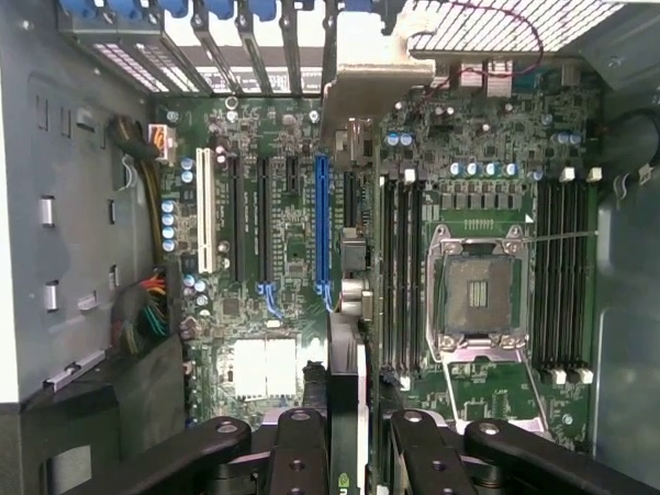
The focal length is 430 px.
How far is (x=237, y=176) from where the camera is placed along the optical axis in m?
0.306

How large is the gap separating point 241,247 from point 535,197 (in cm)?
21.8

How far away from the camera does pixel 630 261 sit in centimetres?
28.9

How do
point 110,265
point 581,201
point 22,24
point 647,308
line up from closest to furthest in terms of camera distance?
point 22,24 < point 110,265 < point 647,308 < point 581,201

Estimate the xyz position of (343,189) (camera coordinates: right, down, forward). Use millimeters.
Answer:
(9, -41, 309)

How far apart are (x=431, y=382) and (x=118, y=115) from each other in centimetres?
27.6

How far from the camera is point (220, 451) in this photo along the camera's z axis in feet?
0.299

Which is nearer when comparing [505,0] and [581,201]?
[505,0]

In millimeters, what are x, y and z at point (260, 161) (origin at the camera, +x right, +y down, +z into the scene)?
(-49, -61, 307)

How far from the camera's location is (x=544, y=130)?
0.314 metres

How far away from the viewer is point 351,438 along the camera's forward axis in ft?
0.400

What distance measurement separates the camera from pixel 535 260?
32.0cm

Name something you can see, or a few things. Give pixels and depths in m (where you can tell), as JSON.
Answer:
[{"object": "green motherboard", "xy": [286, 243], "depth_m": 0.312}, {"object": "square steel processor socket", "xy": [480, 293], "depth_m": 0.319}, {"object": "gpu", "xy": [347, 364]}]

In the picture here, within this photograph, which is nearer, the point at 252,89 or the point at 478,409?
the point at 252,89

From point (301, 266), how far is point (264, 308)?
41mm

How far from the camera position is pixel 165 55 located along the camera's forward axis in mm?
225

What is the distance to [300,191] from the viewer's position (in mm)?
310

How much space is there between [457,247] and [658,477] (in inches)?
7.38
